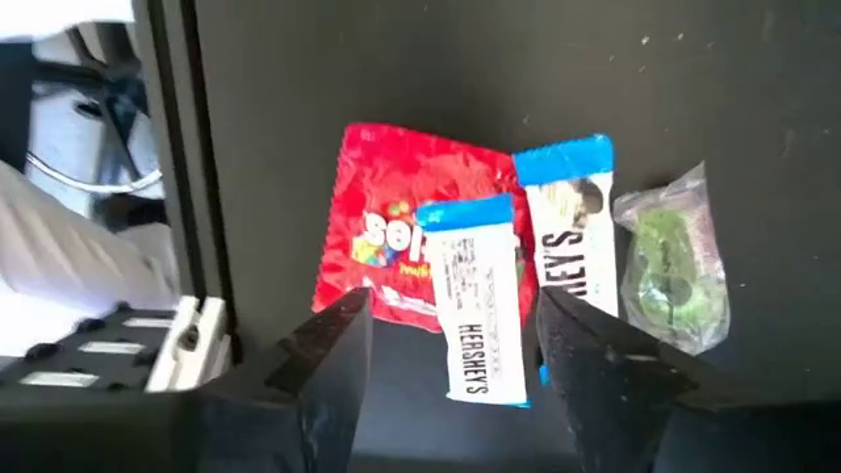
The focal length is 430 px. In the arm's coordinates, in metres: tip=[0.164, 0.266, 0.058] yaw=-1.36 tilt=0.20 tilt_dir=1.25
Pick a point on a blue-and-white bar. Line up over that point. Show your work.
Blue-and-white bar: pixel (482, 296)
Going straight down, the gripper lands at: (471, 254)
Error right in the image ≈ 0.005 m
Error up in the image ≈ -0.016 m
Image right, in the arm's axes = (cos(yaw), sin(yaw)) = (cos(-1.36), sin(-1.36)) = (0.209, -0.978)
Image up, in the arm's axes = (-sin(yaw), cos(yaw)) = (0.978, 0.209)
Move = error right × image right + error up × image up = 0.005 × (0.209, -0.978) + (-0.016) × (0.978, 0.209) = (-0.015, -0.008) m
Goal = tip + move = (0.164, 0.266) + (-0.015, -0.008) = (0.149, 0.258) m
Distance to move = √((-0.015)² + (-0.008)²) = 0.017 m
Already lined up (within 0.02 m)? 0.017 < 0.02, so yes
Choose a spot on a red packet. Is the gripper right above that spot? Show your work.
Red packet: pixel (401, 243)
Going straight down, the gripper lands at: (471, 254)
Error right in the image ≈ -0.026 m
Error up in the image ≈ 0.002 m
Image right, in the arm's axes = (cos(yaw), sin(yaw)) = (cos(-1.36), sin(-1.36)) = (0.209, -0.978)
Image up, in the arm's axes = (-sin(yaw), cos(yaw)) = (0.978, 0.209)
Move = error right × image right + error up × image up = -0.026 × (0.209, -0.978) + 0.002 × (0.978, 0.209) = (-0.003, 0.026) m
Goal = tip + move = (0.164, 0.266) + (-0.003, 0.026) = (0.161, 0.292) m
Distance to move = √((-0.003)² + 0.026²) = 0.026 m
Lined up (within 0.02 m)? 0.026 ≥ 0.02, so no
